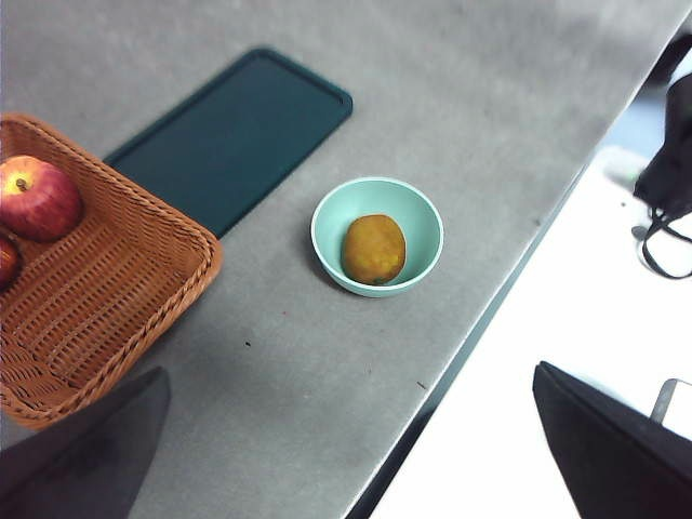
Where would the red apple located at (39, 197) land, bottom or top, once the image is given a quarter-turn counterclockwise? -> bottom
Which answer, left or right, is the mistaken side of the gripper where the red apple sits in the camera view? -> right
